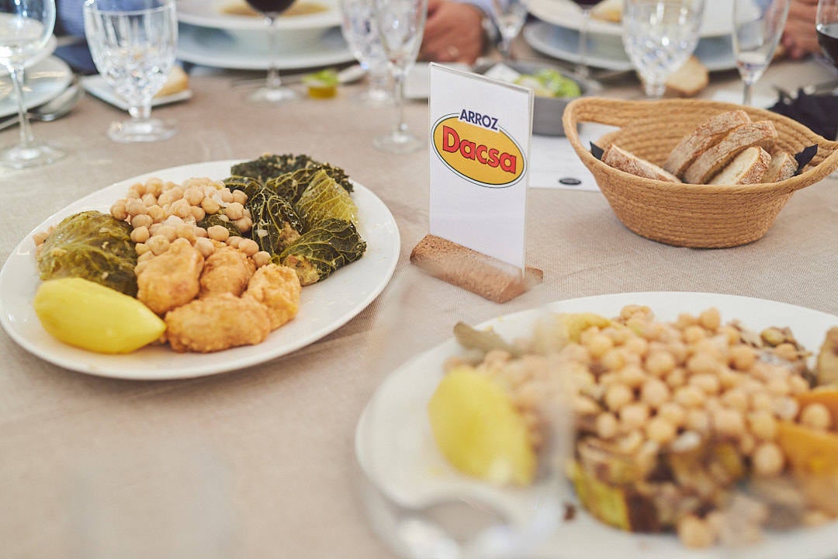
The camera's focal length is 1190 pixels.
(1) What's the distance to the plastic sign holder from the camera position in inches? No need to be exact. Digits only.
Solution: 33
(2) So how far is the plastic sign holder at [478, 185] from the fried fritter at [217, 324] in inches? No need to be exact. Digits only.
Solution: 8
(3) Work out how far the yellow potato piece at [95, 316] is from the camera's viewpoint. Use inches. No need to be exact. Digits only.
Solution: 29
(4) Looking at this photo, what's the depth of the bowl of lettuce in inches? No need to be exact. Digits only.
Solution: 44
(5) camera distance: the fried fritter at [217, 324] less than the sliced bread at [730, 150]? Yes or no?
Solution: Yes.
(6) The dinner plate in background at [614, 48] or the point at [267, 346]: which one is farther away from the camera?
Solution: dinner plate in background at [614, 48]
